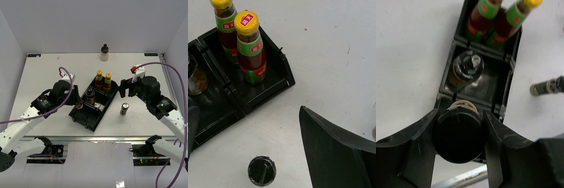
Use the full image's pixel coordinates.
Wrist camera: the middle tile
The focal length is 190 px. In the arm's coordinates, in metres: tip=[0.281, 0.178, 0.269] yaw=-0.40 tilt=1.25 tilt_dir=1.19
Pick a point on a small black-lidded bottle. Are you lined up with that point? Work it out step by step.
Small black-lidded bottle: at (262, 170)
Spot straight below the gripper: (262, 141)
Gap right in the image ≈ 0.004 m
Gap up in the image ≈ -0.050 m
Image right, in the arm's axes = (cos(yaw), sin(yaw)) = (cos(-0.40), sin(-0.40)) = (0.921, -0.389)
Image up, in the arm's axes = (-sin(yaw), cos(yaw)) = (0.389, 0.921)
Move = gap right × image right + gap up × image up = 0.004 × (0.921, -0.389) + (-0.050) × (0.389, 0.921) = (-0.016, -0.048) m
Goal = tip + move = (0.281, 0.178) + (-0.016, -0.048) = (0.265, 0.130) m
Distance to move = √((-0.016)² + (-0.048)²) = 0.051 m
Lined up (within 0.02 m)? 0.051 ≥ 0.02, so no
